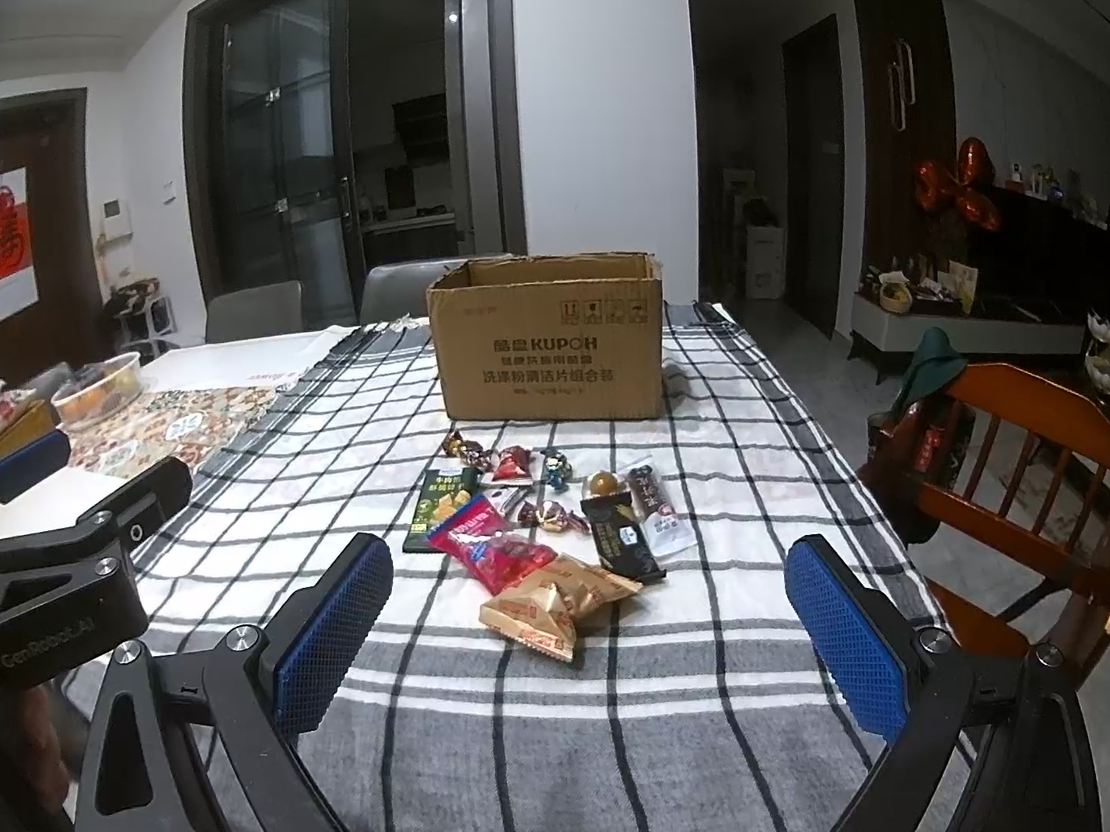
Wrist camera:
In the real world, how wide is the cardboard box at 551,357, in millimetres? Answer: 229 mm
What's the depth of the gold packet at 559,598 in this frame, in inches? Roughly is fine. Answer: 10 in
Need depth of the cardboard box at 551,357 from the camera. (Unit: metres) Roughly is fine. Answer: 0.47 m
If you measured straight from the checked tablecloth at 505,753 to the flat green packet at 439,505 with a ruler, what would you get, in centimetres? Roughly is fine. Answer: 21 cm
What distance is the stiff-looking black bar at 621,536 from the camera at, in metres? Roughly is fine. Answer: 0.33 m
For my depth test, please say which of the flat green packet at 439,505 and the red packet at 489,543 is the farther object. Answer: The flat green packet
